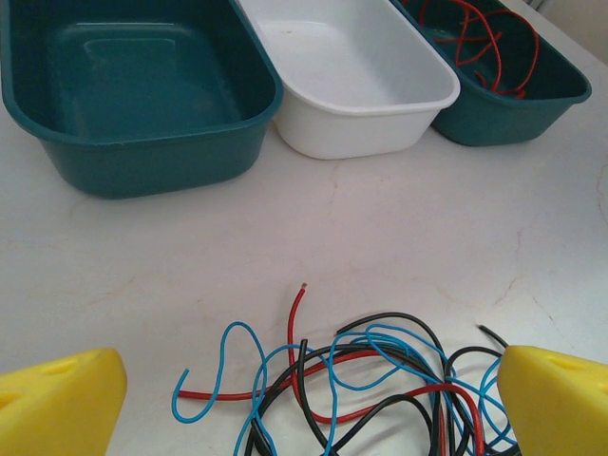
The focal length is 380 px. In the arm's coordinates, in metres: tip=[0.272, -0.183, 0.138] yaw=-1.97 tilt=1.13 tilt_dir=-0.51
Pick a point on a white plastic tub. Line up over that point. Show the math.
White plastic tub: pixel (366, 81)
Going straight down, the gripper lands at: (257, 440)
Offset right in the image ≈ 0.090 m
Offset up in the image ≈ 0.342 m
Image right, in the arm's axes = (cos(yaw), sin(yaw)) = (cos(-1.97), sin(-1.97)) = (-0.389, -0.921)
Image up, in the arm's axes = (-sin(yaw), cos(yaw)) = (0.921, -0.389)
Move = offset right · image right + offset up · image up = 0.090 · (-0.389, -0.921) + 0.342 · (0.921, -0.389) = (0.280, -0.216) m
Target = tip + move = (0.272, -0.183) + (0.280, -0.216) = (0.552, -0.399) m
Length of the move = √(0.280² + (-0.216)²) = 0.354 m
Already lined up (within 0.02 m)? 0.354 ≥ 0.02, so no
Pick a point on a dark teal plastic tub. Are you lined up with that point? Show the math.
Dark teal plastic tub: pixel (146, 97)
Going straight down, the gripper lands at: (257, 440)
Offset right in the image ≈ -0.115 m
Offset up in the image ≈ 0.254 m
Image right, in the arm's axes = (cos(yaw), sin(yaw)) = (cos(-1.97), sin(-1.97)) = (-0.389, -0.921)
Image up, in the arm's axes = (-sin(yaw), cos(yaw)) = (0.921, -0.389)
Move = offset right · image right + offset up · image up = -0.115 · (-0.389, -0.921) + 0.254 · (0.921, -0.389) = (0.279, 0.007) m
Target = tip + move = (0.272, -0.183) + (0.279, 0.007) = (0.551, -0.176) m
Length of the move = √(0.279² + 0.007²) = 0.279 m
Lined up (within 0.02 m)? 0.279 ≥ 0.02, so no
